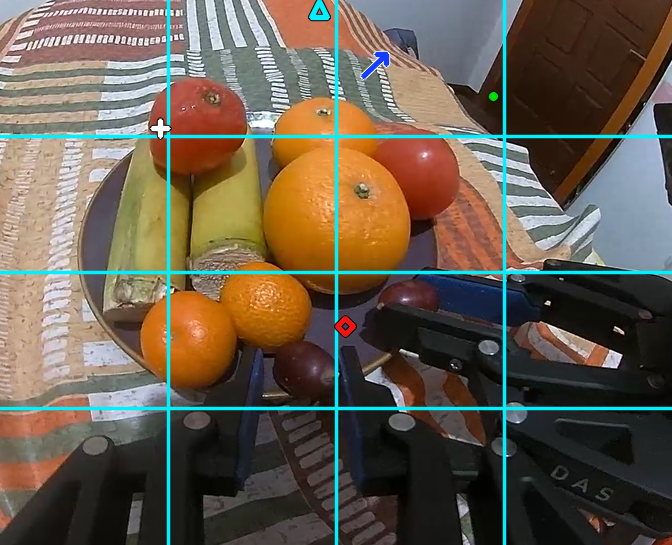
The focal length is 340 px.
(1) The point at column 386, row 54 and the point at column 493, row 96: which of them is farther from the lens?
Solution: The point at column 493, row 96, it's more distant.
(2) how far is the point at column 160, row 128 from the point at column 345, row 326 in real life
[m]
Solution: They're about 0.119 m apart.
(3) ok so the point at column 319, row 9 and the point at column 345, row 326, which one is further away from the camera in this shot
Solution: the point at column 319, row 9
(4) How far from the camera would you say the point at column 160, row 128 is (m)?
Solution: 0.119 m, roughly.
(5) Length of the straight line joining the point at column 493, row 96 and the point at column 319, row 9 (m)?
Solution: I get 1.831 m.
